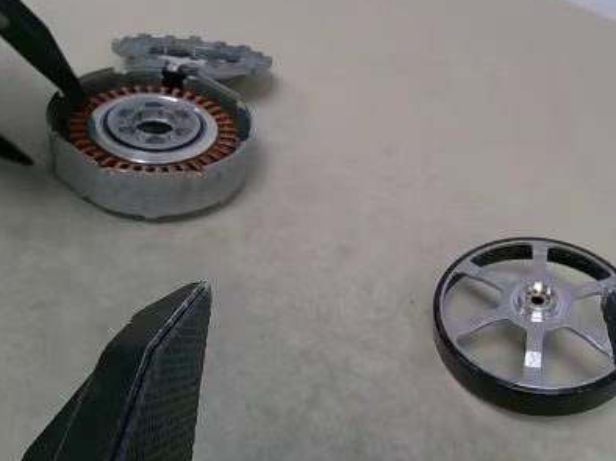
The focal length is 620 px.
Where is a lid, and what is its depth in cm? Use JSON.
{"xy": [191, 52], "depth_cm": 36.2}
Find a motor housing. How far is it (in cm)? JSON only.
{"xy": [150, 142], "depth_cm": 28.5}
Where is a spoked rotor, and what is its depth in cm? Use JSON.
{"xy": [533, 324], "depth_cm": 23.7}
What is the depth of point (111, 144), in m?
0.28
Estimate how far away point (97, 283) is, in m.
0.24
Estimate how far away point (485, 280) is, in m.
0.26
